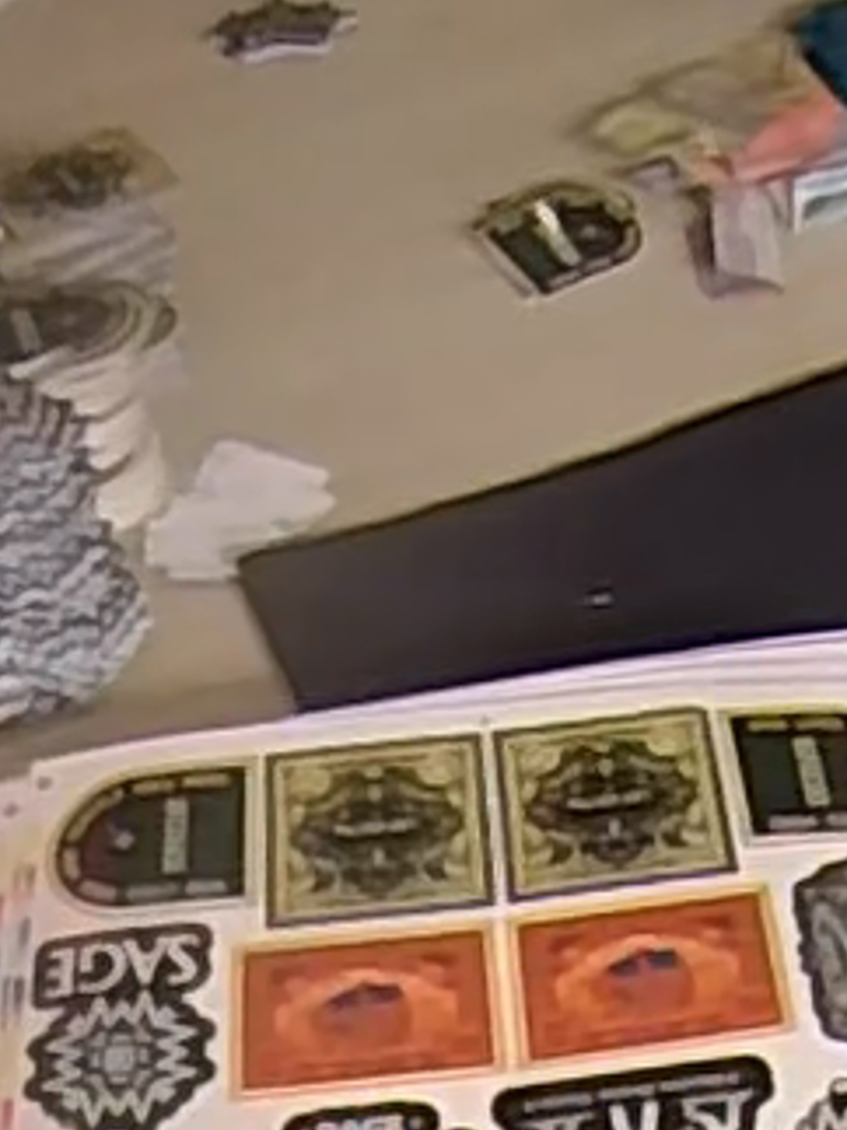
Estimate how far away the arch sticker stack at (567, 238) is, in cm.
95.9
